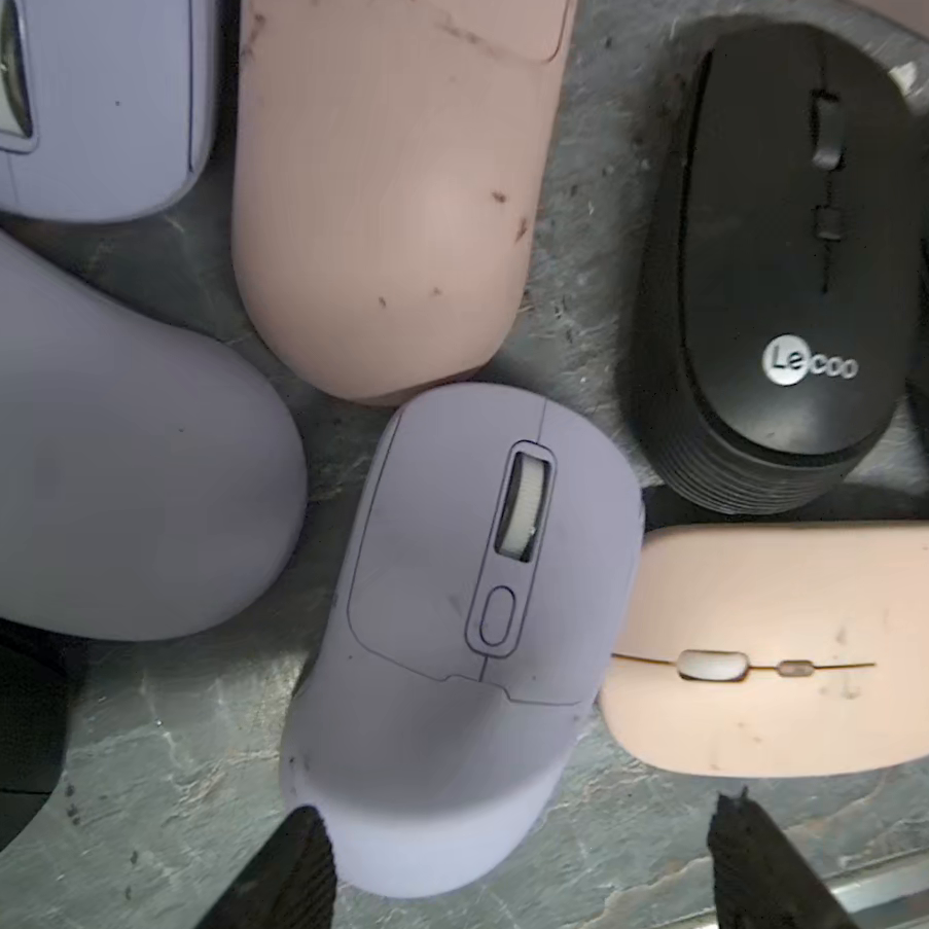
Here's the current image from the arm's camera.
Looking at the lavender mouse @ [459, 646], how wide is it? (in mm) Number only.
54
